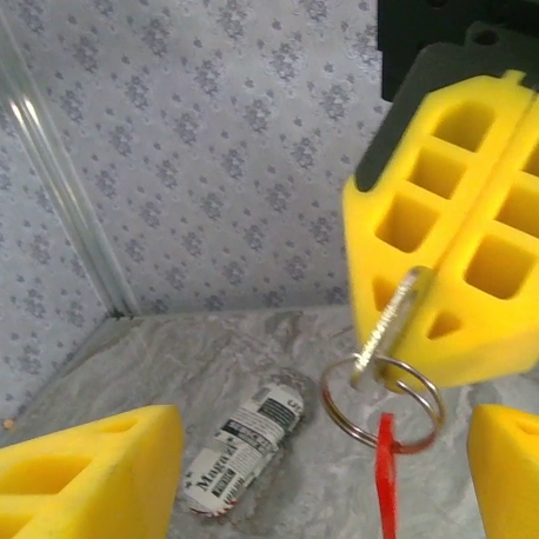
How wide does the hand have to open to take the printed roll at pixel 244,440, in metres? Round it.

0.06 metres

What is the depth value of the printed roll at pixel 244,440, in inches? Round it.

19 inches

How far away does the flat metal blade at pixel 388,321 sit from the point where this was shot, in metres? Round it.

0.08 metres

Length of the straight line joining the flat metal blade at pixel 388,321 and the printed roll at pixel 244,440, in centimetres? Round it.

45 centimetres

